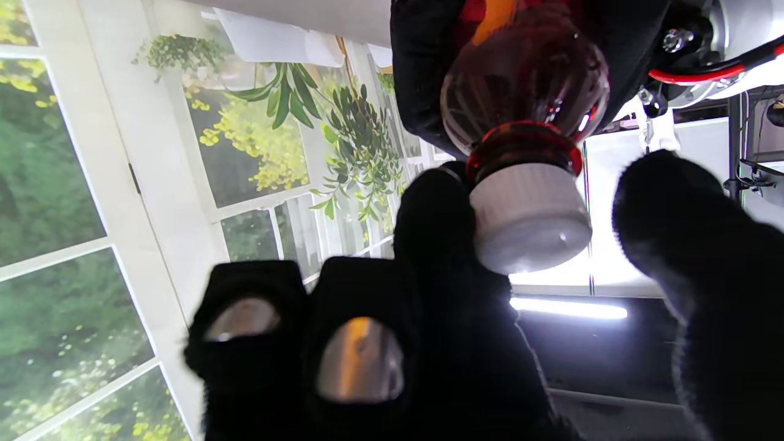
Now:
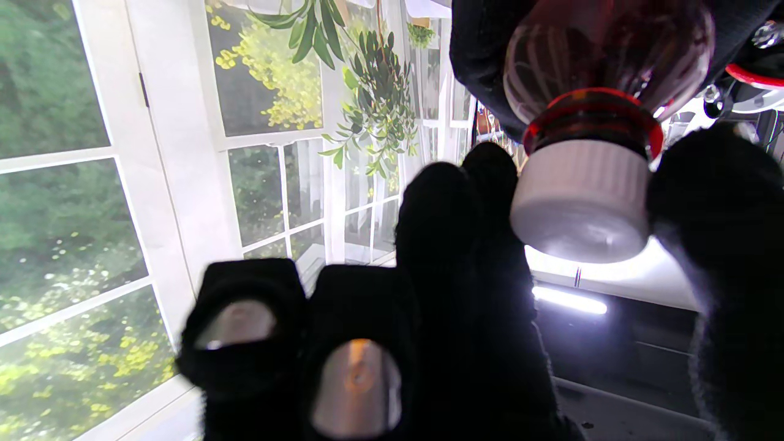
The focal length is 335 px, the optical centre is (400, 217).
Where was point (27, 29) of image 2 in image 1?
[22, 142]
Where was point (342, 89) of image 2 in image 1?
[323, 144]
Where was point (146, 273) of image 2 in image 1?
[152, 355]
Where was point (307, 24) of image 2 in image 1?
[281, 92]
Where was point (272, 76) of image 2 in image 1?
[255, 144]
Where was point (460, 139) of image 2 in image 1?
hidden
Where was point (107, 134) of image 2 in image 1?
[103, 225]
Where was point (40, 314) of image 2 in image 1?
[50, 414]
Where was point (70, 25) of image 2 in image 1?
[60, 132]
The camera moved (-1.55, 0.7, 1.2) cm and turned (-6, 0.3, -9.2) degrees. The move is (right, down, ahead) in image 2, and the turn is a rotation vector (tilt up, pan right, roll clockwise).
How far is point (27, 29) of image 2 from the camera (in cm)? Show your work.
Same point in image 1: (22, 142)
Lens distortion: too large to triangulate
Depth: about 30.4 cm
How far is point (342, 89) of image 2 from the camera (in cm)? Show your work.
Same point in image 1: (323, 144)
Lens distortion: small
Corrected for the turn = (323, 144) rotated by (6, -0.3, 9.2) degrees = (335, 94)
Disparity in x = 335 - 342 = -7 px, too small to triangulate
Depth: about 66.1 cm
